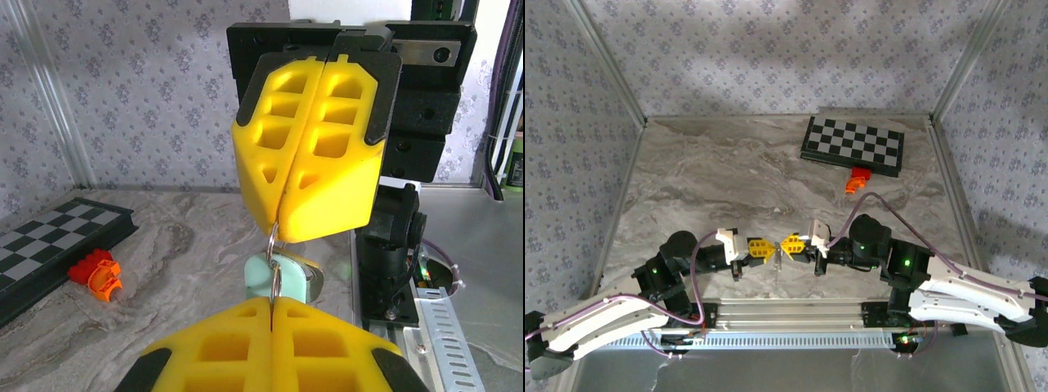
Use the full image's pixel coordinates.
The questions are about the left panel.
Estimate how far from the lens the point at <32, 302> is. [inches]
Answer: Estimated at 18.9 in.
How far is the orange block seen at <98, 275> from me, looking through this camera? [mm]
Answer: I'd estimate 508 mm.
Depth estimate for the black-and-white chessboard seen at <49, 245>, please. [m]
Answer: Maybe 0.548 m.
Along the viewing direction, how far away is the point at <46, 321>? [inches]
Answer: Close to 17.8 in.
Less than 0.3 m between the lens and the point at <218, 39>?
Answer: No
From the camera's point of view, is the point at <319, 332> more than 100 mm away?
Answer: No
